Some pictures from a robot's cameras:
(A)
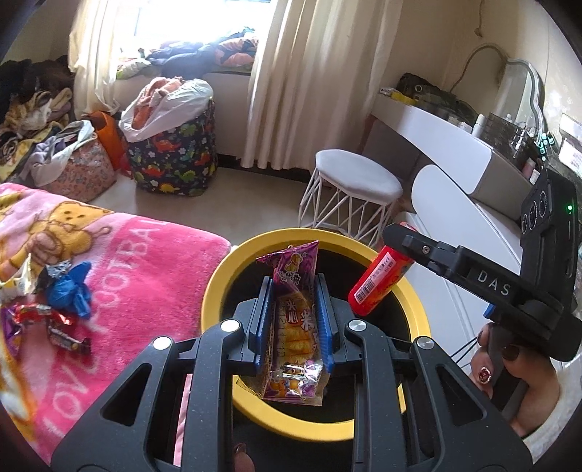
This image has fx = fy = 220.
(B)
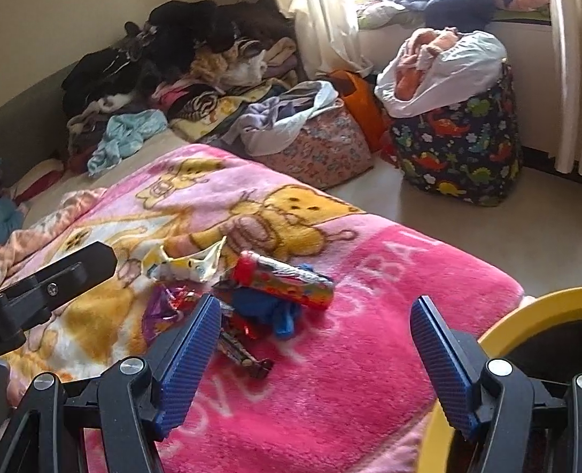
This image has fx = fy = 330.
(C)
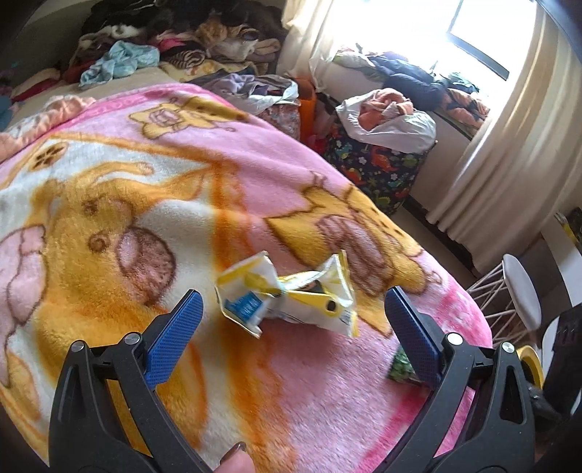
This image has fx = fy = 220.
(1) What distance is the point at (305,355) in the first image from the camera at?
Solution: 9.2 cm
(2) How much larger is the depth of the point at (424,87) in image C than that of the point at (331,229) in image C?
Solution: 68.7 cm
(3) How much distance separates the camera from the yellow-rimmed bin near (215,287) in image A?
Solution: 21.5 cm
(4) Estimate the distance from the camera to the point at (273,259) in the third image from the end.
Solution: 10.8 cm
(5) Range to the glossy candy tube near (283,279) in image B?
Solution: 28.8 cm
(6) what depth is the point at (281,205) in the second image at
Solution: 45.0 cm
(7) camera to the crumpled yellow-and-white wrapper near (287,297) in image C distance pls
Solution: 13.6 cm
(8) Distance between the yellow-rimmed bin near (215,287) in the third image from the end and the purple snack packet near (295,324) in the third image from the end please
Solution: 14.2 cm
